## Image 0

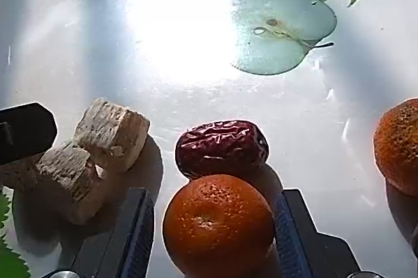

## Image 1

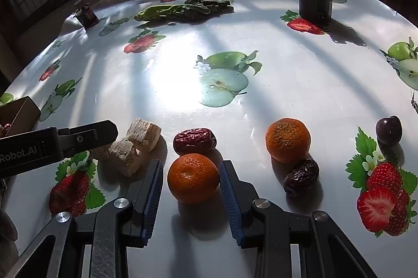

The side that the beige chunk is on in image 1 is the left.
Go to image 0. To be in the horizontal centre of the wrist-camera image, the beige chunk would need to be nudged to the right.
